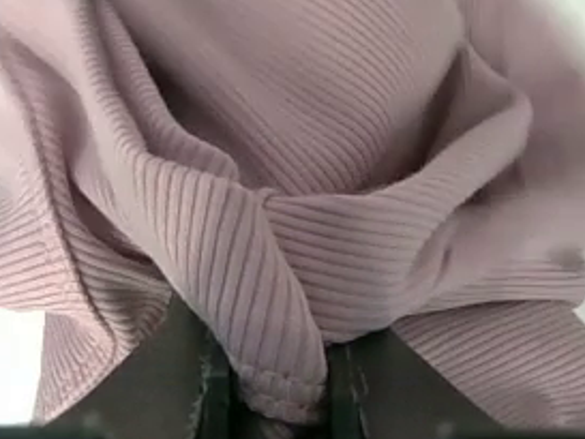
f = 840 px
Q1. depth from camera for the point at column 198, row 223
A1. 4.3 inches

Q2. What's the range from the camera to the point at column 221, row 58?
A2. 6.5 inches

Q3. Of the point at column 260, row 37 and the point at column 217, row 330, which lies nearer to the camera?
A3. the point at column 217, row 330

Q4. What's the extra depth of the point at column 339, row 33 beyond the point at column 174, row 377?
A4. 2.7 inches

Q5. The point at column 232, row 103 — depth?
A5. 6.5 inches

